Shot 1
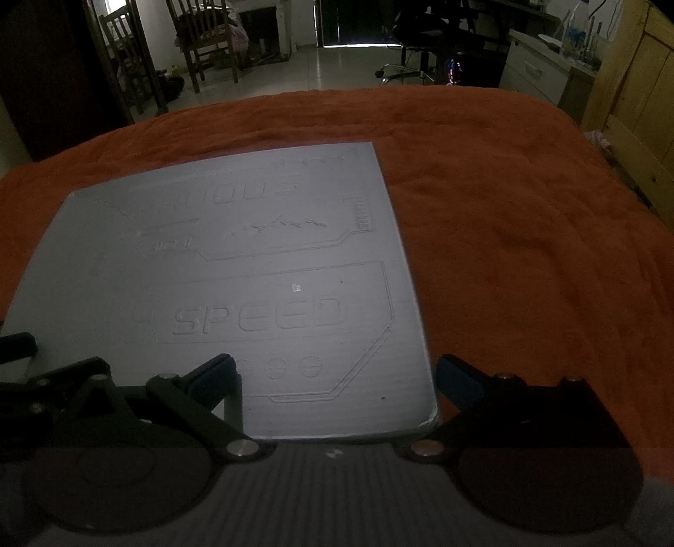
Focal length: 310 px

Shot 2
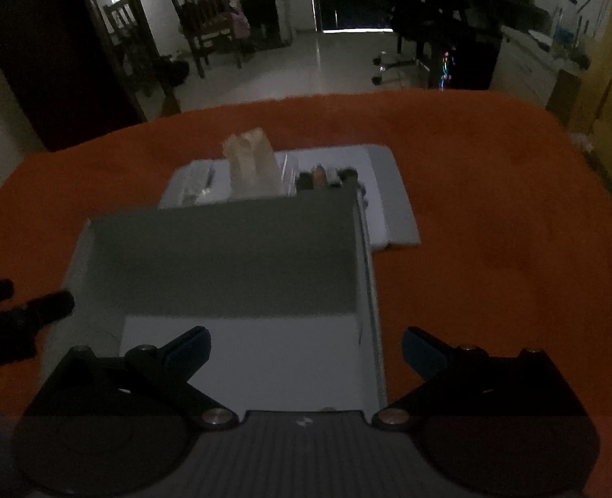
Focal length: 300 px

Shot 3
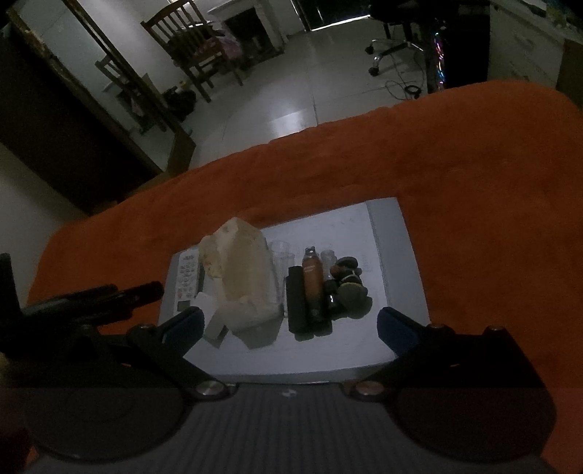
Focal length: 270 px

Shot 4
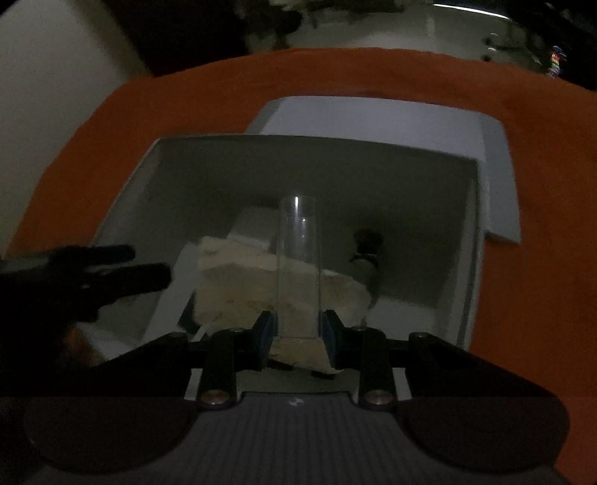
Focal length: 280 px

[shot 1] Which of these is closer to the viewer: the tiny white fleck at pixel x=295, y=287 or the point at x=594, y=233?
the tiny white fleck at pixel x=295, y=287
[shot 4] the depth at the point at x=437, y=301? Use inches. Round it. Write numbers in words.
nine inches
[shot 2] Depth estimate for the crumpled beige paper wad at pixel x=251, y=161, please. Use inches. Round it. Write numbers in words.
seventeen inches
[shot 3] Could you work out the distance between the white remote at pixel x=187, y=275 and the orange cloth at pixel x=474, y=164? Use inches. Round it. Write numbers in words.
twenty-one inches
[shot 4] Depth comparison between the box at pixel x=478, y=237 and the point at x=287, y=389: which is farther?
the point at x=287, y=389
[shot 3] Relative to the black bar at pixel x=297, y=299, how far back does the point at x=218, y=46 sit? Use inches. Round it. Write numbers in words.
forty-nine inches
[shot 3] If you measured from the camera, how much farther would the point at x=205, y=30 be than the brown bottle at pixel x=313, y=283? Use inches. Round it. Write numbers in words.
forty-four inches
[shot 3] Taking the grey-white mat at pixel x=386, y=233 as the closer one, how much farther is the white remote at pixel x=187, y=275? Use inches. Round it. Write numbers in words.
four inches
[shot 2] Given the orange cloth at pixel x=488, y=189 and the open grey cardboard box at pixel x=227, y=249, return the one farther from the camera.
the orange cloth
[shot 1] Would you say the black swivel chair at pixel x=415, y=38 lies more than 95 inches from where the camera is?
no
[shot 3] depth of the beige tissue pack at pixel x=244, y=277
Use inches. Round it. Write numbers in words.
thirteen inches
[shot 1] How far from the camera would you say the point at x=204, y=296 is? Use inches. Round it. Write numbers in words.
seven inches
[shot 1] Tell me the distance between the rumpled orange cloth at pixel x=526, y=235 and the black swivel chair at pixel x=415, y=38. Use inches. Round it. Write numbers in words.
fifty-six inches
